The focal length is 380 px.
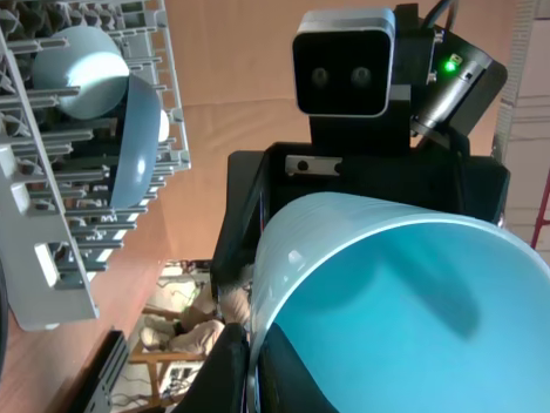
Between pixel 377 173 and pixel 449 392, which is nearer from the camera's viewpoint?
pixel 449 392

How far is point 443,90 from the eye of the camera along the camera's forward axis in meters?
0.236

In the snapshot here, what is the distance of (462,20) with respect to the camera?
75.8 centimetres

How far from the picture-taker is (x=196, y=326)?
2.181 m

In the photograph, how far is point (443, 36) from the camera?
0.738 feet

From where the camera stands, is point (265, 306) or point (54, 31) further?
point (54, 31)

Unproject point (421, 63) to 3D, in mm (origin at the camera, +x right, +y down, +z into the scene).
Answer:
(64, -62, 170)

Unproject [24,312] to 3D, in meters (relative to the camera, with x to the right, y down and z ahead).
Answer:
(-0.297, 0.126, 0.430)

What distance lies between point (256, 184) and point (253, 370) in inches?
4.29

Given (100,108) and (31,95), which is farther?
(100,108)

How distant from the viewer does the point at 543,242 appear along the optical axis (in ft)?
11.007

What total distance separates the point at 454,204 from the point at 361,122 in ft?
0.186

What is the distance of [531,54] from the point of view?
2.793 meters

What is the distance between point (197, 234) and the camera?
38.64 inches

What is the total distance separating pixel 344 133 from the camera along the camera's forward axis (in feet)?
0.646

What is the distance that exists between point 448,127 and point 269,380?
227 millimetres

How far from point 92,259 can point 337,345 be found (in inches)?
17.55
